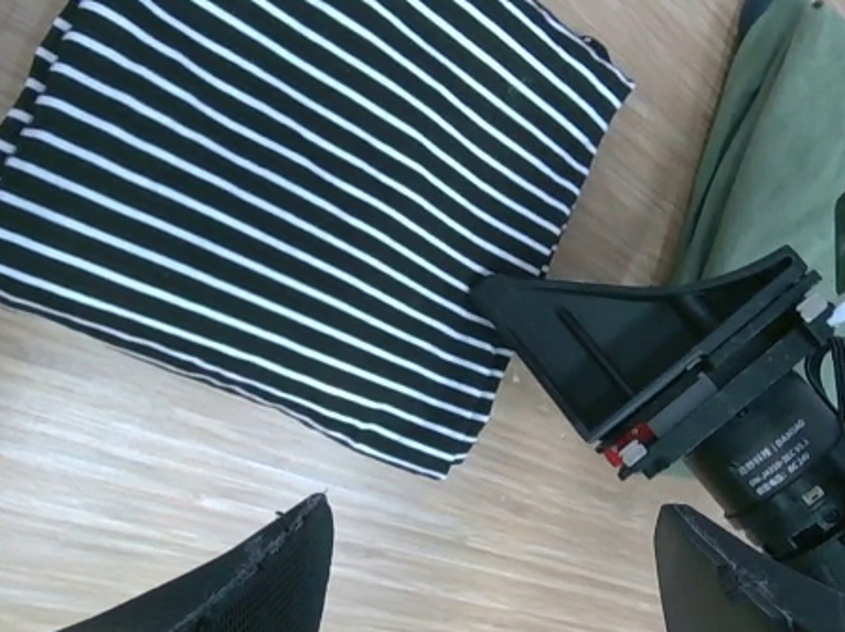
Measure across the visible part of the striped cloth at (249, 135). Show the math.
Actual span ≈ 18.0 cm
Edge pixels: (37, 51), (550, 254)
Span in pixels = √((550 − 37)² + (254 − 51)²) = 552 px
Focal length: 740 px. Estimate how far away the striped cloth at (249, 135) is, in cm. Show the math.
Distance = focal length × actual span ÷ span in pixels = 740 × 18.0 ÷ 552 = 24.1 cm
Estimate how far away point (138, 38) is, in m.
0.22
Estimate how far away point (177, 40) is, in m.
0.22
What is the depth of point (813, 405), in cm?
26.5
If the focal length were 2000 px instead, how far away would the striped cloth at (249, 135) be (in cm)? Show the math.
Distance = focal length × actual span ÷ span in pixels = 2000 × 18.0 ÷ 552 = 65.2 cm
